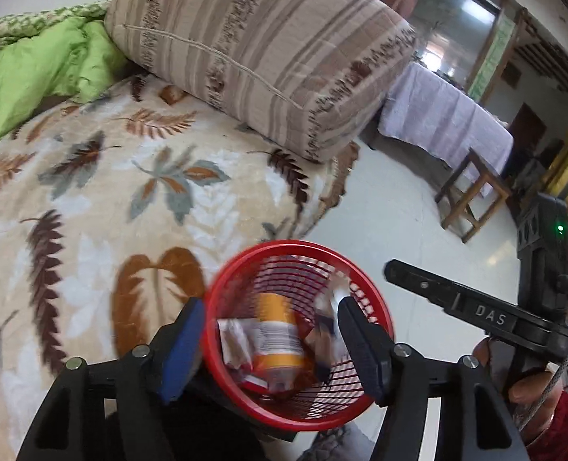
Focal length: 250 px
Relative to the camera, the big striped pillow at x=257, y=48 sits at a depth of 0.335 m.
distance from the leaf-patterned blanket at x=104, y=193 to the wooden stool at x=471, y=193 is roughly 1.605 m
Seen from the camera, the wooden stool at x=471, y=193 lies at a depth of 1.138 m.
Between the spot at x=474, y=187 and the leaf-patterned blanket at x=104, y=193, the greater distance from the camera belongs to the spot at x=474, y=187.
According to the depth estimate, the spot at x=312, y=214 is 0.466 m from the camera.
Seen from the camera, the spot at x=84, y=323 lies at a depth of 0.158 m.
